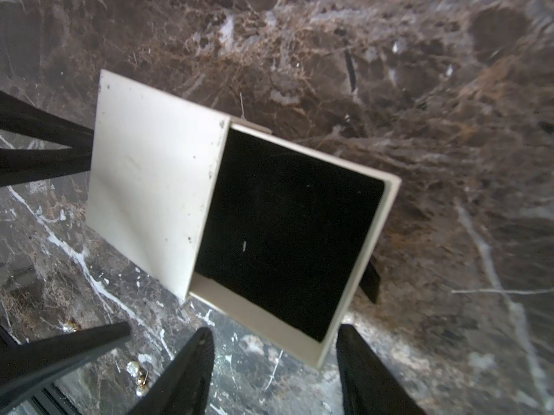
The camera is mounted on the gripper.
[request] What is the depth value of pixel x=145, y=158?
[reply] Approx. 10.5 cm.
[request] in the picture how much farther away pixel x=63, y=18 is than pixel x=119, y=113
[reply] Approx. 6.4 cm.
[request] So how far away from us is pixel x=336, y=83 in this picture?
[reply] Approx. 10.5 cm.
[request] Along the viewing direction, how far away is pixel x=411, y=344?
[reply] Approx. 10.6 cm.
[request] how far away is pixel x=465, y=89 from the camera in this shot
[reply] Approx. 8.8 cm.
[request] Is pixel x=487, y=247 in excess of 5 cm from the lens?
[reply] Yes.
